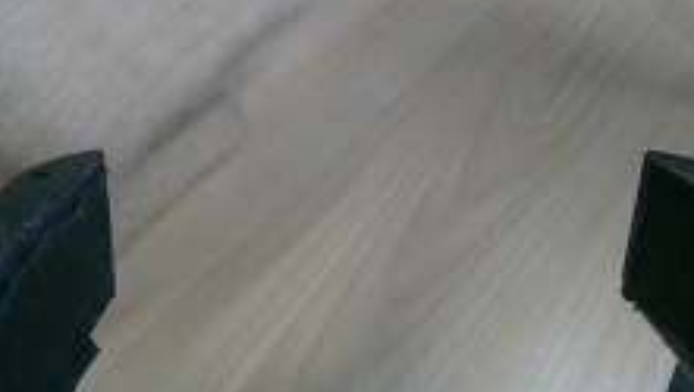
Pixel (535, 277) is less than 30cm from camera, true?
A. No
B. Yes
B.
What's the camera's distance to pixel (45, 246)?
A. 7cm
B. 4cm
A.
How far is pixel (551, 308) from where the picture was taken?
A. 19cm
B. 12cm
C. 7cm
A.
